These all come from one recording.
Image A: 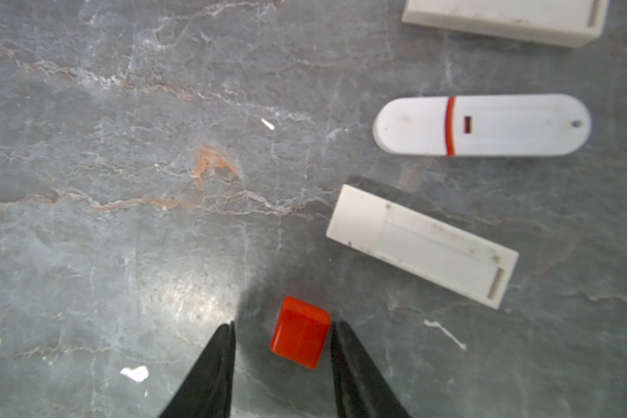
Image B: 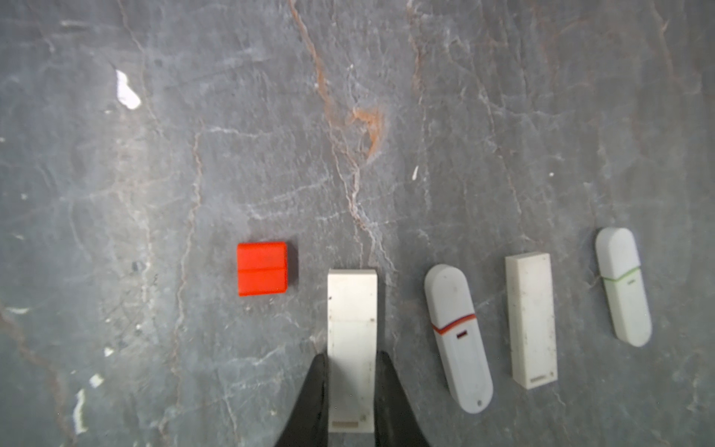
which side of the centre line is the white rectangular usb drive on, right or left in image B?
Right
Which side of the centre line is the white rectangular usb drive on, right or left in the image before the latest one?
Right
